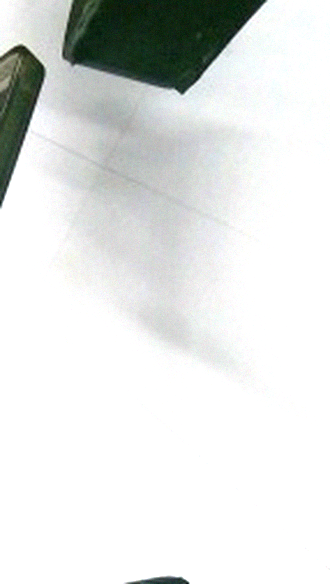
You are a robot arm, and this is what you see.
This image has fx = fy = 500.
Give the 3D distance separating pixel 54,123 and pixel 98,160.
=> approx 2.2 inches
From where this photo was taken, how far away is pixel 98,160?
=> 11.9 inches.
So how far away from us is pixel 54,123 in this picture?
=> Around 13.1 inches.
